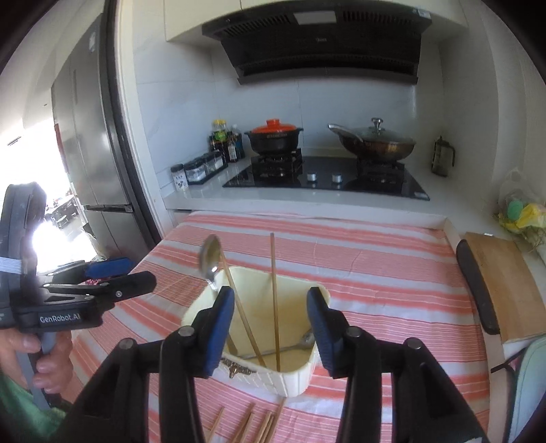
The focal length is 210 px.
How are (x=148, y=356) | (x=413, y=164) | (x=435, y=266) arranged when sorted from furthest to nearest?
(x=413, y=164) > (x=435, y=266) > (x=148, y=356)

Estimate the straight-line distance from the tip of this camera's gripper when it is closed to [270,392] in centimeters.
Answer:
22.0

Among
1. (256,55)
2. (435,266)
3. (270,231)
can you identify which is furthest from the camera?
(256,55)

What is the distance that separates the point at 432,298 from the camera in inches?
12.54

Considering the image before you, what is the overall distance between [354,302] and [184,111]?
101.0 cm

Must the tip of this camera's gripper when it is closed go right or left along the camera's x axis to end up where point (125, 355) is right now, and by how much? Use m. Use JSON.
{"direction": "left", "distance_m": 0.061}

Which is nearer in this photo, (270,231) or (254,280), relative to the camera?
(254,280)

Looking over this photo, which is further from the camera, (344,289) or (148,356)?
(344,289)

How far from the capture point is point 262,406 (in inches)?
8.90

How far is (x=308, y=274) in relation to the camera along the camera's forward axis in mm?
437

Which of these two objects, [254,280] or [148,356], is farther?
[254,280]

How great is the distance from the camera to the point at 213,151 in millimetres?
991

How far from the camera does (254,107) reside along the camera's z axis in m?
0.996

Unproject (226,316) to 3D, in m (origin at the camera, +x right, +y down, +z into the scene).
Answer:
(-0.023, 0.043, 0.105)

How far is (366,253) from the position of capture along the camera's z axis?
0.464m

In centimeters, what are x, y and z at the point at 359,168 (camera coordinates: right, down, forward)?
(35.3, -26.3, 74.2)

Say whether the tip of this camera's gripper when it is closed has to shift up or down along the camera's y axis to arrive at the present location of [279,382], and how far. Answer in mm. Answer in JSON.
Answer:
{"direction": "down", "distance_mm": 123}

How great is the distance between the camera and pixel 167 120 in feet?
2.364

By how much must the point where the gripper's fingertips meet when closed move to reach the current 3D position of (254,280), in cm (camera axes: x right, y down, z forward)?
(-2.3, 2.9, 16.9)

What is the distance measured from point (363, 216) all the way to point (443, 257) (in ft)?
0.858

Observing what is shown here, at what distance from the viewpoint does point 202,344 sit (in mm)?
76

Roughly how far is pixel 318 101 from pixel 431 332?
3.465 ft

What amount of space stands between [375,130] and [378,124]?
3.0 centimetres

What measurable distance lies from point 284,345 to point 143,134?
0.815 meters

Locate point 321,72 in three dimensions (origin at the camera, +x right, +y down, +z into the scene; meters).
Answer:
(0.241, -0.750, 0.726)

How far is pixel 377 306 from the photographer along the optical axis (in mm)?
336

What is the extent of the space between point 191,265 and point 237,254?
0.122m
